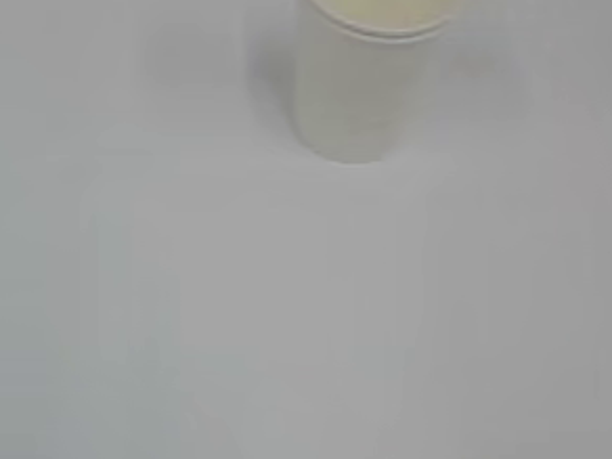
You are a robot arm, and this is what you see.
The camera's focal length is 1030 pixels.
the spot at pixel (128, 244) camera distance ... 45 centimeters.
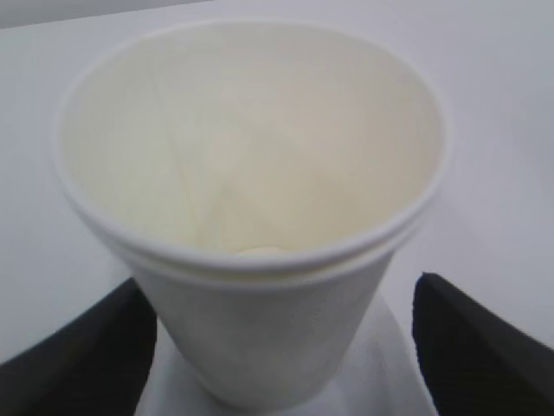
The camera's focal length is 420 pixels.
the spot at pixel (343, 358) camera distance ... 13 centimeters.
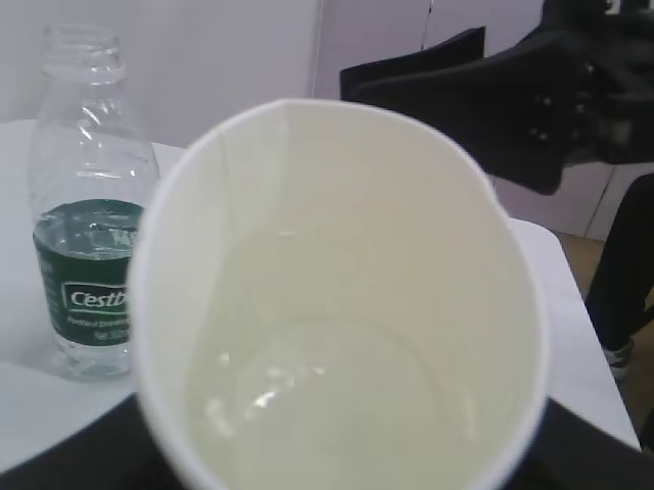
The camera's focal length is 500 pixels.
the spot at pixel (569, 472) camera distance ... 6 centimeters.
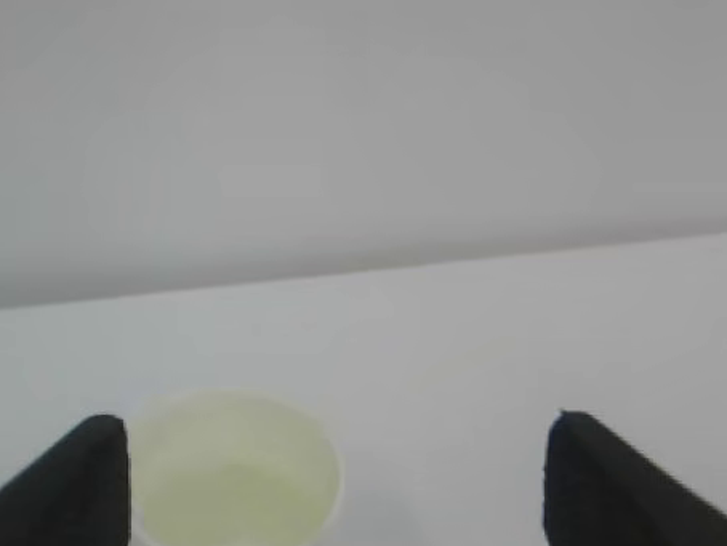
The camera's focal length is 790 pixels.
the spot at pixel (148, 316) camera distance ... 44 centimeters.
